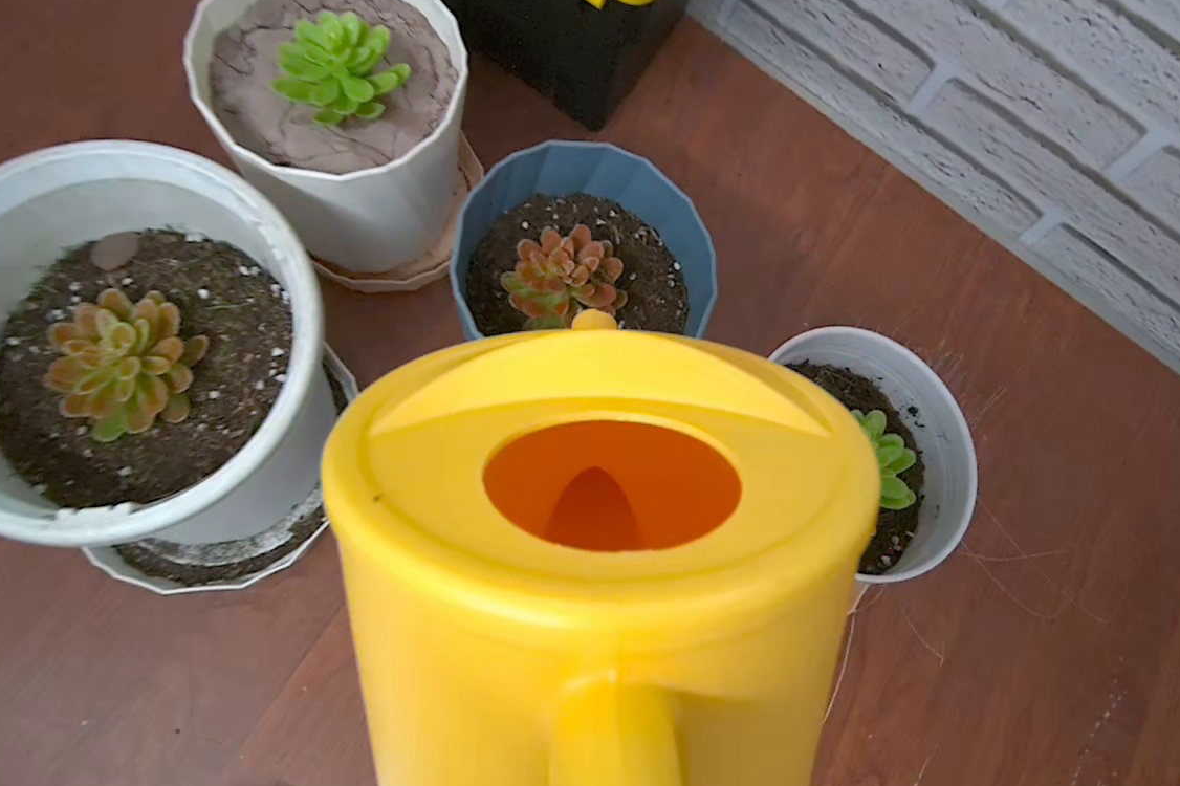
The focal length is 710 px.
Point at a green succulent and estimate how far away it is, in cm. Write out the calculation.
Location: (333, 52)
Edges: (312, 106), (368, 26)
Size in the image = sqrt((368 - 312)^2 + (106 - 26)^2) = 98 px
Actual size: about 5.3 cm
Distance = focal length * actual size / size in the image = 710 * 5.3 / 98 = 38.4 cm
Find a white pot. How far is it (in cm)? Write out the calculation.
Location: (74, 192)
Edges: (88, 141), (103, 544)
Size in the image = sqrt((103 - 88)^2 + (544 - 141)^2) = 403 px
Actual size: about 17.1 cm
Distance = focal length * actual size / size in the image = 710 * 17.1 / 403 = 30.1 cm
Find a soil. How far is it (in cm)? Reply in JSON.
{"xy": [654, 284], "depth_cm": 40.2}
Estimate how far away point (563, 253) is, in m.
0.371
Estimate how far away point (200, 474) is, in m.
0.331
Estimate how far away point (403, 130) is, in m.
0.387
